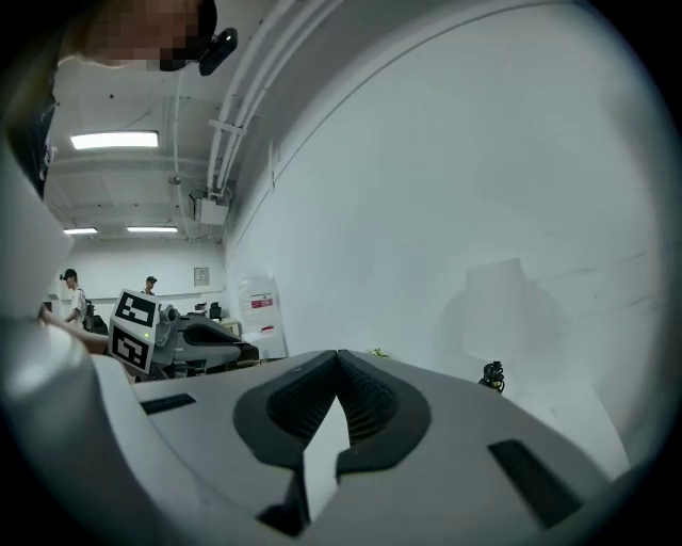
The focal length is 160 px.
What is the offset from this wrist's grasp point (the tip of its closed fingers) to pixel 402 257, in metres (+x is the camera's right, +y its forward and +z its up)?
(0.220, 0.423, 0.094)

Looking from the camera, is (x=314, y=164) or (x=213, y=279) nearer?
(x=314, y=164)

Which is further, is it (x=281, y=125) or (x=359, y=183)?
(x=281, y=125)

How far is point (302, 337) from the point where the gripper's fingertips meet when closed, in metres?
1.044

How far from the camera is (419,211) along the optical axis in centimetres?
47.8

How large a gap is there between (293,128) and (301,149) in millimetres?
403

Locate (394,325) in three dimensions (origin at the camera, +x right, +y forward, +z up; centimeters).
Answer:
(19.9, 54.9, -20.4)

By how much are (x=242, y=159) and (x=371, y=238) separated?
3.446m

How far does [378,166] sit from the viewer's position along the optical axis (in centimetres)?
58.0

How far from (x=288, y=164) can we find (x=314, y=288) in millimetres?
1068

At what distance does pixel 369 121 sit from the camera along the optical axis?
23.38 inches

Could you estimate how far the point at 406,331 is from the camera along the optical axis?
20.26 inches

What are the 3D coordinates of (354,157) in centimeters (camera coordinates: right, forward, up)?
(6.8, 67.2, 53.2)

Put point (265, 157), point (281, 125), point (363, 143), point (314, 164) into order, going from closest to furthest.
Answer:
point (363, 143), point (314, 164), point (281, 125), point (265, 157)

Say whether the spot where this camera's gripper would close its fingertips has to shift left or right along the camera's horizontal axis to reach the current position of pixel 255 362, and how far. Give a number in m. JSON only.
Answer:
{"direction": "left", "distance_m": 0.134}

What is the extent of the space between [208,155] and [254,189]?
1.538m

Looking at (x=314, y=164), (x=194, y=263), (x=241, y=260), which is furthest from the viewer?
(x=194, y=263)

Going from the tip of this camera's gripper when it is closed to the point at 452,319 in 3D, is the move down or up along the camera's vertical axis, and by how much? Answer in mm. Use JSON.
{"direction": "down", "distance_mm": 95}

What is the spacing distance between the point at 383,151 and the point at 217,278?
6.129m

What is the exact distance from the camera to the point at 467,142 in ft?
1.104

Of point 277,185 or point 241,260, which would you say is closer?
point 277,185

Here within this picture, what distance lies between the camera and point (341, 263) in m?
0.744

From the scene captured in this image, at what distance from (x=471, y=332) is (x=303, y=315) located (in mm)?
917

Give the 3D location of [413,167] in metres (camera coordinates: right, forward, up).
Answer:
(0.257, 0.477, 0.354)

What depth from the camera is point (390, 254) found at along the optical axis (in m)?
0.562

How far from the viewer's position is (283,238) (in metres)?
1.202

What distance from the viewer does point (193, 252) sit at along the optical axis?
427.8 centimetres
